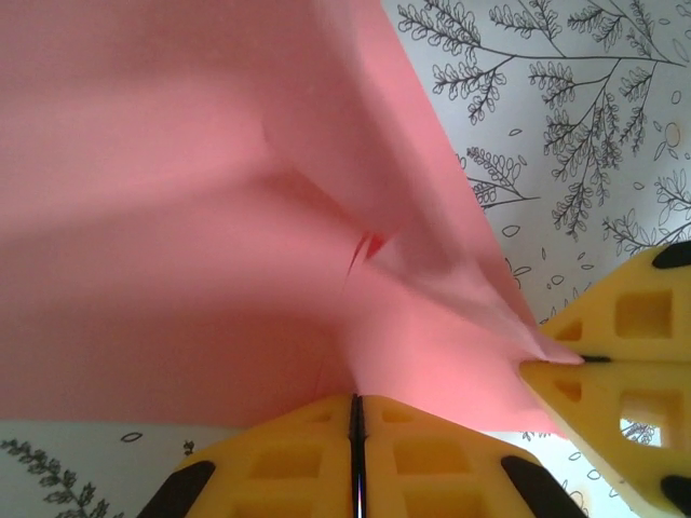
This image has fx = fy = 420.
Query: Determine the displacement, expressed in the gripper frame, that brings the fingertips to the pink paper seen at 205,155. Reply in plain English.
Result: The pink paper seen at 205,155 is 0.029 m to the left, 0.055 m up and 0.012 m forward.
